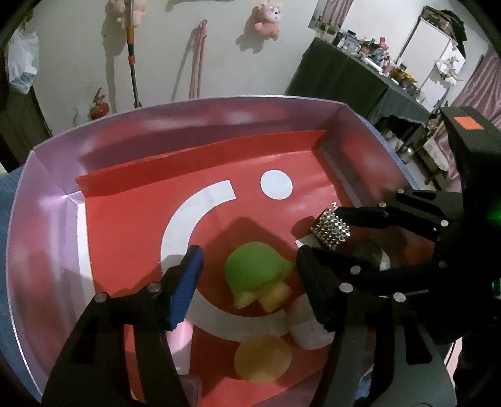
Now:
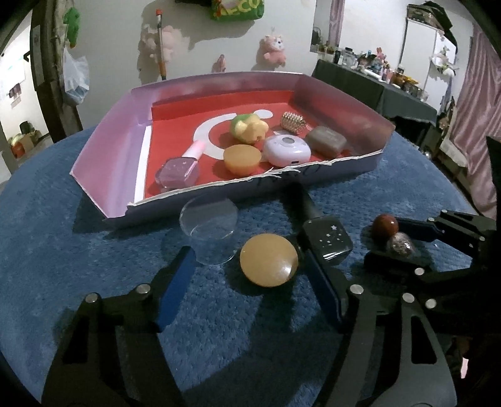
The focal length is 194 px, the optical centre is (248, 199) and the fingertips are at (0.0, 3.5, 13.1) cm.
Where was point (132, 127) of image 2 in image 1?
[55, 204]
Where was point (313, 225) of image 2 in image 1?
out of view
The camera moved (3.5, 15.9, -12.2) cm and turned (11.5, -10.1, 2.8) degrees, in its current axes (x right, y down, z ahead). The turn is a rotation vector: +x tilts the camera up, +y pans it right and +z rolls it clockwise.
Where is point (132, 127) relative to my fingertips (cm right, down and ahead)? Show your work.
Match in image 1: (55, 204)
Lens distortion: too large to triangulate
Depth ≈ 24.6 cm
Right of the camera ≈ -18.2 cm
Down from the camera ≈ -11.3 cm
Offset = (right, down, depth) - fingertips = (-18.2, -11.3, 24.6) - (0.0, 3.5, 13.1) = (-18.2, -14.8, 11.5) cm
Between the fingers? no
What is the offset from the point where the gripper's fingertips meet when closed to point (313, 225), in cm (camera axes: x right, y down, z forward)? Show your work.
Match in image 1: out of view, so can't triangulate
Depth ≈ 13.3 cm
Right of the camera = (x - centre x) * depth / focal length = (313 - 248) * 13.3 / 194 = 4.5 cm
Down from the camera = (y - centre y) * depth / focal length = (225 - 199) * 13.3 / 194 = 1.8 cm
Offset = (right, down, depth) - fingertips = (4.5, 1.8, 13.3) - (0.0, 3.5, 13.1) = (4.5, -1.7, 0.2) cm
Between the fingers? maybe
